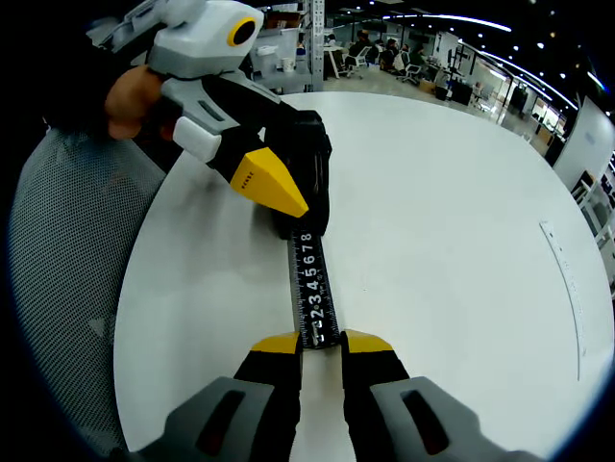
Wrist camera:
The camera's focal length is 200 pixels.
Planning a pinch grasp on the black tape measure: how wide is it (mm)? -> 24mm
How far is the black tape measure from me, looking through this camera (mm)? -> 125mm
